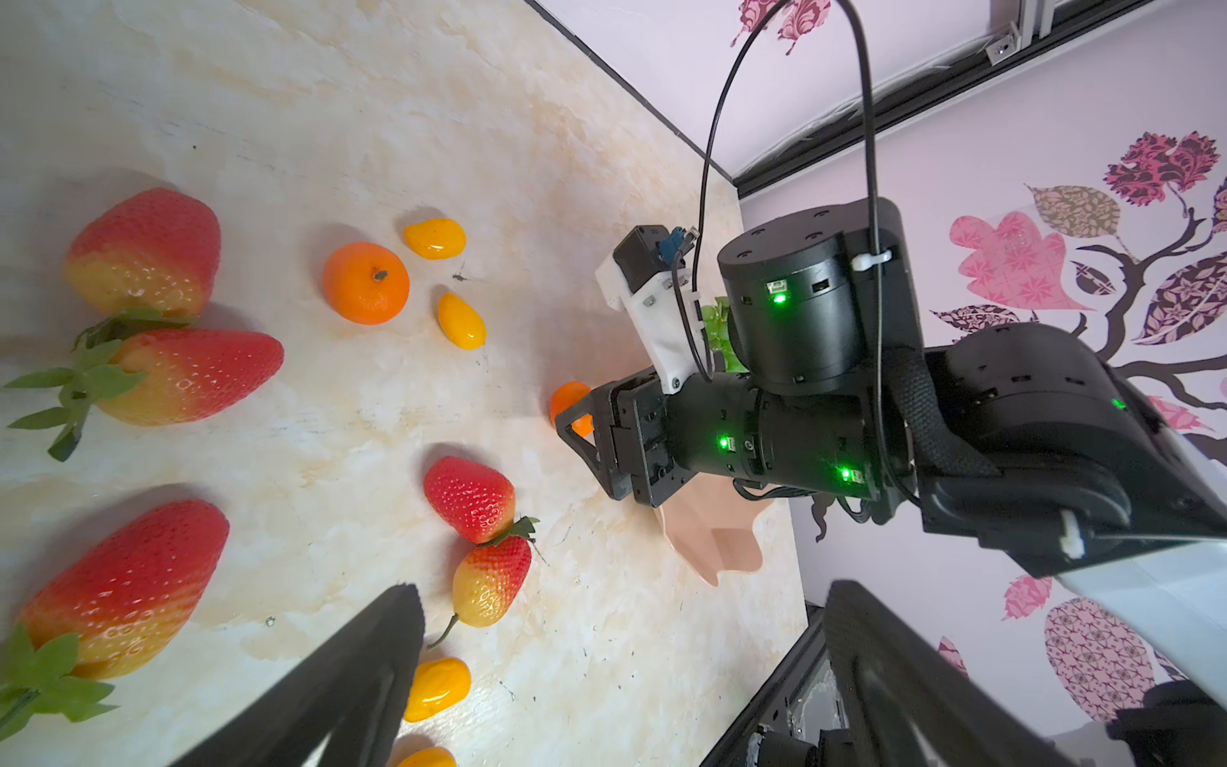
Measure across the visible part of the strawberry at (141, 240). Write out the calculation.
Actual span: about 4.7 cm
Opposite edges: (140, 306), (143, 192)
Span in the image = sqrt((143 - 140)^2 + (306 - 192)^2) = 114 px
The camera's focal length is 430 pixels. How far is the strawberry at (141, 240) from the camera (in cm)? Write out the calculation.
Depth = focal length * actual span / span in the image = 430 * 4.7 / 114 = 17.7 cm
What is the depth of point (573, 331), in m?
0.386
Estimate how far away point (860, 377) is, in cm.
16.9
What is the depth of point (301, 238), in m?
0.233
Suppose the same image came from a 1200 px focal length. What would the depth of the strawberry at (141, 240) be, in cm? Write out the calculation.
Depth = focal length * actual span / span in the image = 1200 * 4.7 / 114 = 49.5 cm
